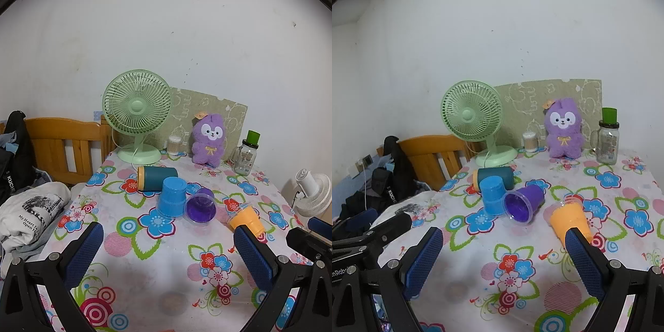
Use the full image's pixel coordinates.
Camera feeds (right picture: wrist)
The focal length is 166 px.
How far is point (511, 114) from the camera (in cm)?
65.4
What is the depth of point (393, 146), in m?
0.85
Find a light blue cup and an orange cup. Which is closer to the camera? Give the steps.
Light blue cup: pixel (492, 197), depth ≈ 36.3 cm
Orange cup: pixel (569, 219), depth ≈ 26.4 cm
Comparison: 26.4 < 36.3
Answer: orange cup
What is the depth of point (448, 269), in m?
0.28
